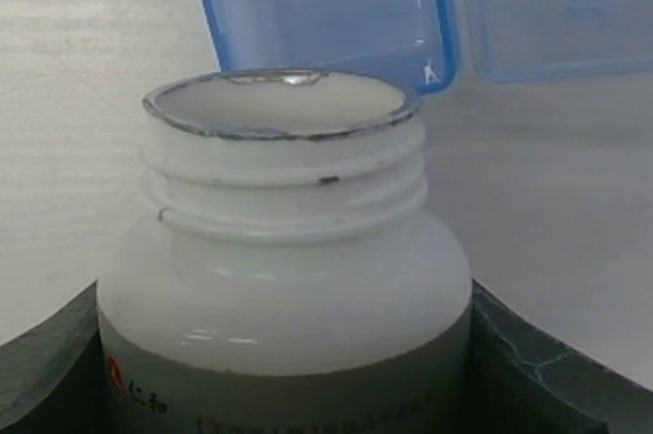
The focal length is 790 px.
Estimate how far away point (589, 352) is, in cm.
18.0
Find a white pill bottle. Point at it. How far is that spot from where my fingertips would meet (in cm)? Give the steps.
Where the fingertips would meet: at (289, 272), depth ≈ 14.9 cm
White pill bottle: at (284, 302), depth ≈ 8.6 cm
Ahead = object depth − fingertip depth = 8.6 − 14.9 = -6.3 cm
Right of the fingertips ≈ 0.0 cm
Down from the fingertips ≈ -0.4 cm
Total distance = √(ahead² + right² + down²) = √((-6.3)² + 0.0² + (-0.4)²) = 6.3 cm
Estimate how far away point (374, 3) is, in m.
0.125
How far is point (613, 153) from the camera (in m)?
0.159
